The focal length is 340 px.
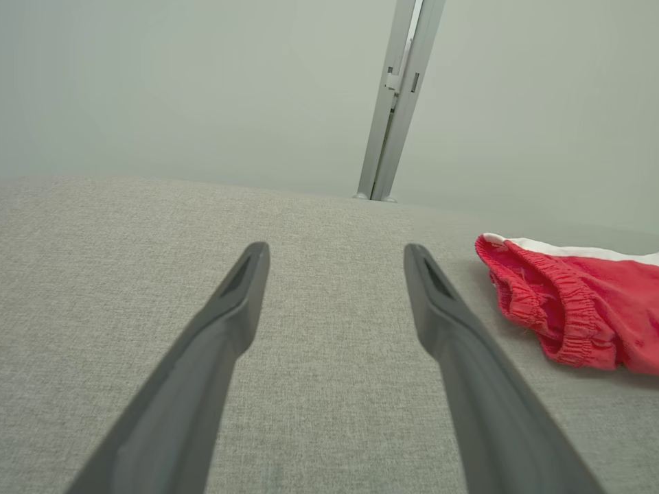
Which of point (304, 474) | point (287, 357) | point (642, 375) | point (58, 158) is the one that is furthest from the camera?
point (58, 158)

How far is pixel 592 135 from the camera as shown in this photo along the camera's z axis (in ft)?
2.31

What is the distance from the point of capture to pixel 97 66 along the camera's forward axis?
22.74 inches

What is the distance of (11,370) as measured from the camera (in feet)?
0.59

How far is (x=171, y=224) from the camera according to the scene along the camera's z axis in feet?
1.03

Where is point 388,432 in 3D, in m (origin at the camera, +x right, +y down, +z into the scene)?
(0.033, 0.102, 0.187)

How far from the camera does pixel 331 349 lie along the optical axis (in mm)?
223

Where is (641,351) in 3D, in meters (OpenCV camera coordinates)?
(0.210, 0.071, 0.221)

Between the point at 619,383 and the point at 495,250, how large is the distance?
0.13 metres

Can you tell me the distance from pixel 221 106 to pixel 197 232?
0.42m

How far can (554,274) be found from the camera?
0.24 metres

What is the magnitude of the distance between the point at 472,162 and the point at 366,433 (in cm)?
68.1

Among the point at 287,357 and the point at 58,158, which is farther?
the point at 58,158

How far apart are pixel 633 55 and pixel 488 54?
0.968 ft

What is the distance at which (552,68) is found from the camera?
622 millimetres

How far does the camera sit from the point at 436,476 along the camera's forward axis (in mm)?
173

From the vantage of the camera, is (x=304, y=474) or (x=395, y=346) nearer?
(x=304, y=474)
